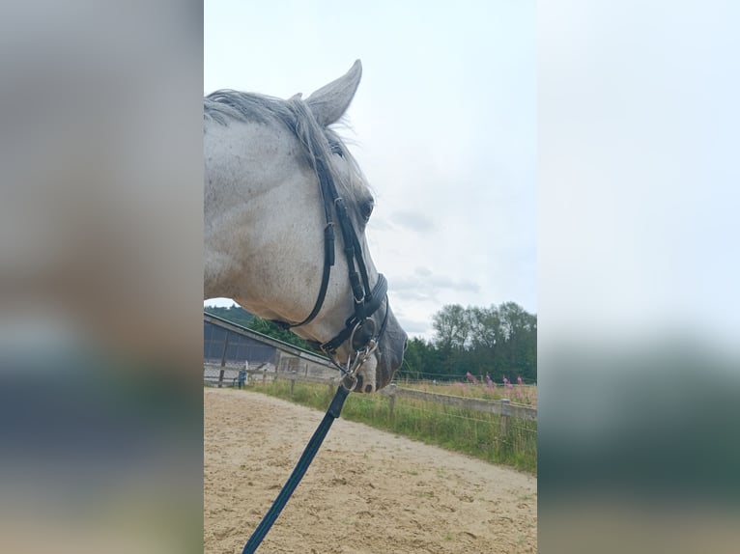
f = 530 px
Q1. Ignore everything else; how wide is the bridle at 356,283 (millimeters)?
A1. I'd say 251 millimeters.

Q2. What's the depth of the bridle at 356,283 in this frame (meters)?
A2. That's 1.086 meters.

